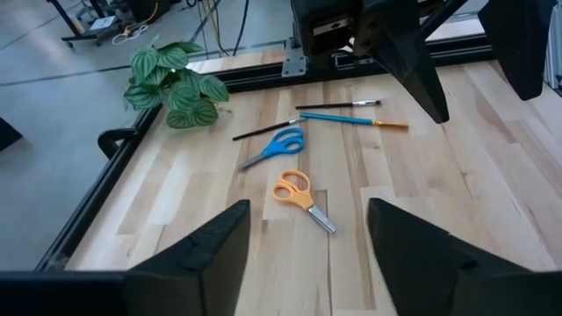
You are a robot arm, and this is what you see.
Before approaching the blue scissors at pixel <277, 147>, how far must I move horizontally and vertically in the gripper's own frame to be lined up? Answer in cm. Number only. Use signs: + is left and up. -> 2.1, -8.2
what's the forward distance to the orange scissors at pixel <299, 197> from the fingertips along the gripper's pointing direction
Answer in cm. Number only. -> 24.7
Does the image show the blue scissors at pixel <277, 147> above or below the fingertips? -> above
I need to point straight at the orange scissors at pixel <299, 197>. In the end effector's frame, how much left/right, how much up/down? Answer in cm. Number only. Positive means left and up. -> -1.1, -12.3
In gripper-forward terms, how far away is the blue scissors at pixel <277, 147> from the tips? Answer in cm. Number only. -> 34.4
